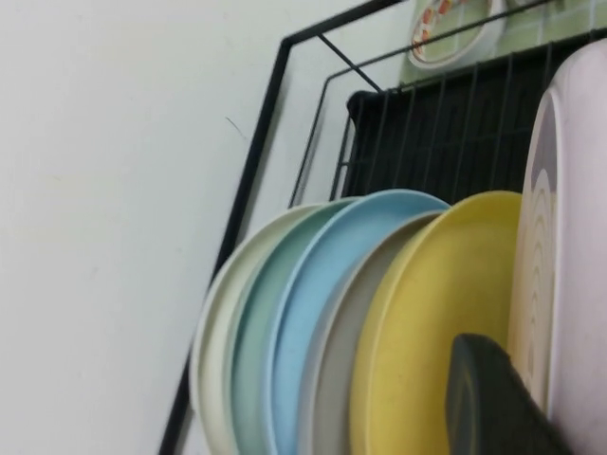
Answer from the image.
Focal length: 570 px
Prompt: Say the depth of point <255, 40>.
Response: 54.8 centimeters

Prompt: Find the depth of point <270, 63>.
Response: 55.7 centimeters

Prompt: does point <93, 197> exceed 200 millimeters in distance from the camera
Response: yes

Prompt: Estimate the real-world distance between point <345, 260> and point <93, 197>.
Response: 23.2 centimeters

